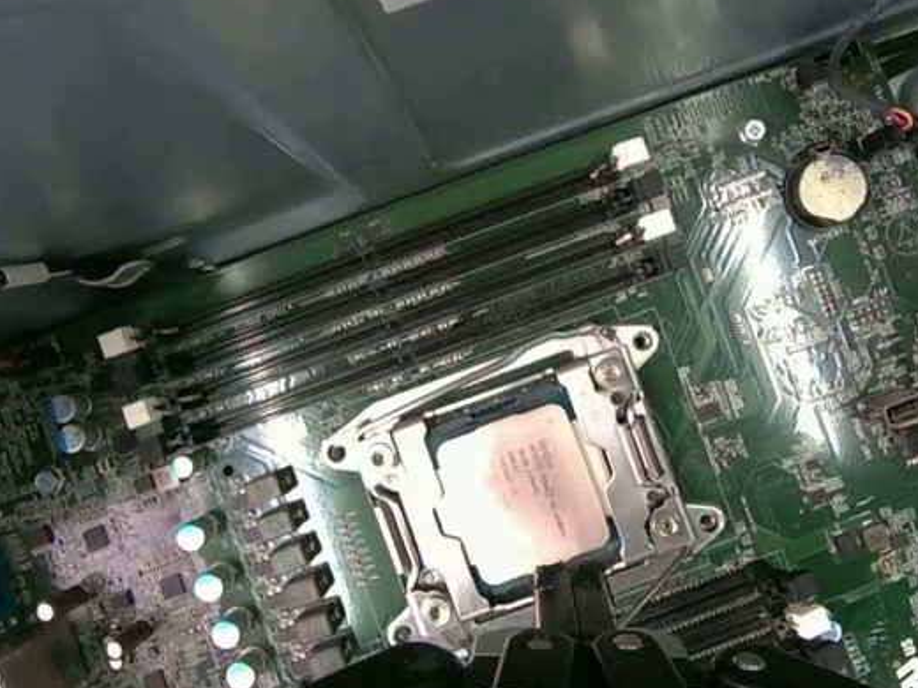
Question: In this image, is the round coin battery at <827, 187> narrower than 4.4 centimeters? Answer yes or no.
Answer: Yes.

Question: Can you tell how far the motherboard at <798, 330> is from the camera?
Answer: 20.5 centimeters.

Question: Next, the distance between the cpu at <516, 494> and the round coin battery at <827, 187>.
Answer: 12.4 centimeters.

